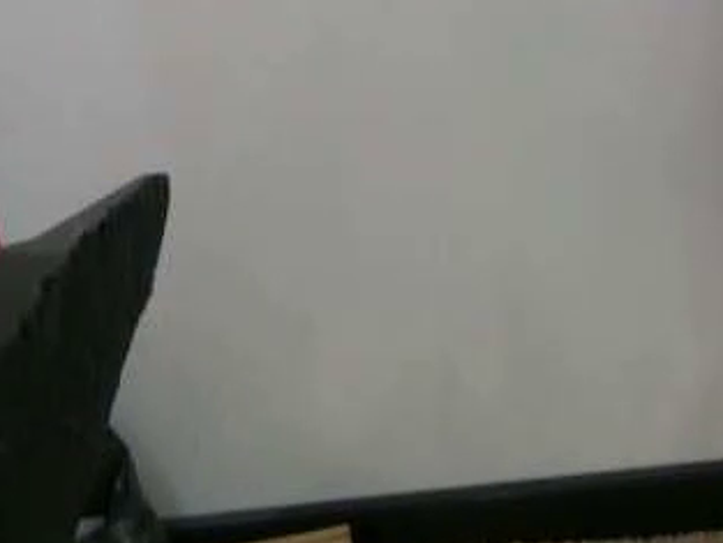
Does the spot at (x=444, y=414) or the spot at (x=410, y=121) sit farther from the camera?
spot at (x=444, y=414)
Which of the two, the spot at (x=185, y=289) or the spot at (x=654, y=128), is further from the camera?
spot at (x=185, y=289)
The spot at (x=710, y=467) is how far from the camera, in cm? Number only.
61.2
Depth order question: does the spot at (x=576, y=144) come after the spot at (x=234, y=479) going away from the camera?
no
